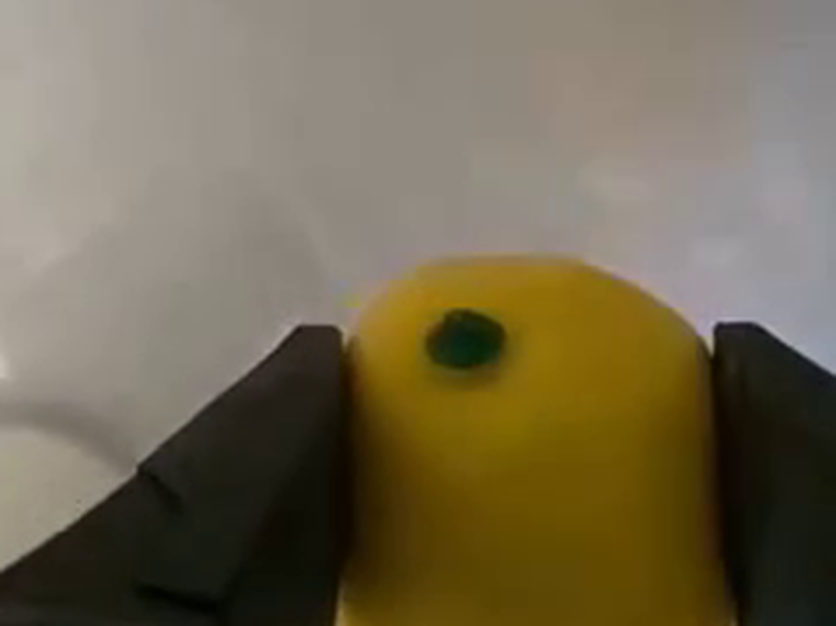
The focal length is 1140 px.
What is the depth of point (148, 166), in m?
0.18
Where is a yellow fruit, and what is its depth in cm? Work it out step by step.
Location: (529, 470)
Opposite edges: (358, 533), (715, 533)
Span in pixels = 715 - 358 = 357 px
Physical span ≈ 2.9 cm
Depth = focal length * physical span / span in pixels = 1140 * 2.9 / 357 = 9.3 cm
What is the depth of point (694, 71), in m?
0.14
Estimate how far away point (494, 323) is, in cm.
9.6
